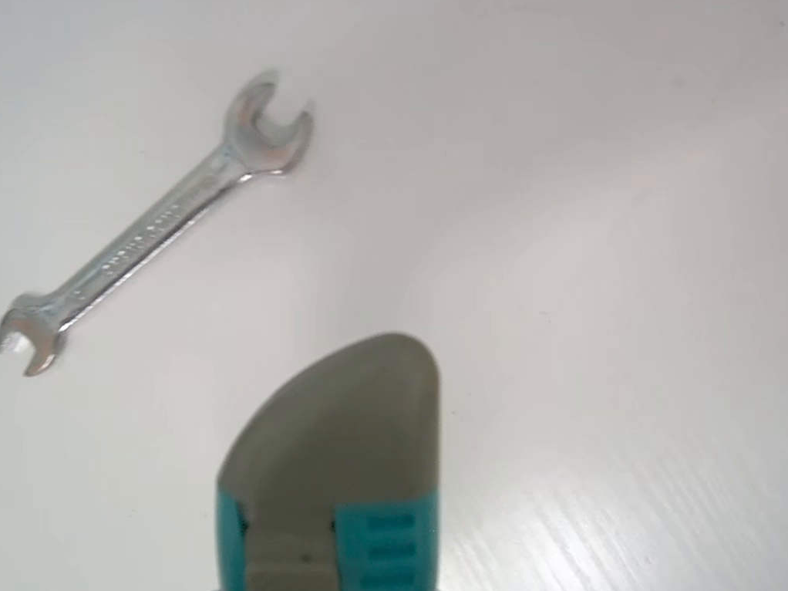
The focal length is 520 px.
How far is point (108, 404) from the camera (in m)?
0.211
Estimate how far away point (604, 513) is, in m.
0.180
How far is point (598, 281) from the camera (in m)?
0.175
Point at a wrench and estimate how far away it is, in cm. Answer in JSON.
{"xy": [260, 147], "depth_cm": 18.8}
